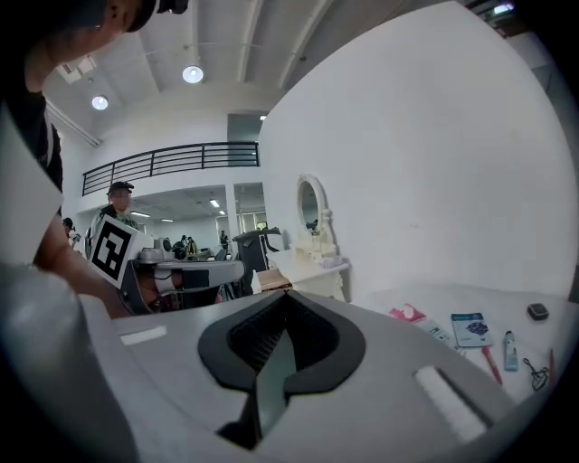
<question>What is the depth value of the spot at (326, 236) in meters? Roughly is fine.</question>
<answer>1.1 meters or so.</answer>
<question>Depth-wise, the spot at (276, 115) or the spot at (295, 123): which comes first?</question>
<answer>the spot at (295, 123)</answer>
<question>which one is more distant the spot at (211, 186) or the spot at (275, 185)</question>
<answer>The spot at (211, 186) is the farther one.</answer>
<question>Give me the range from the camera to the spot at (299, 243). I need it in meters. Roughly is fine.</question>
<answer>The depth is 1.5 meters.</answer>
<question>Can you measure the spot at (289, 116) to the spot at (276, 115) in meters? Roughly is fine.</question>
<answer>It comes to 0.6 meters.</answer>
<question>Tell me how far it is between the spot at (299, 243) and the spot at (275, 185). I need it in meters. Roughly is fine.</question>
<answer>About 1.4 meters, straight-line.</answer>
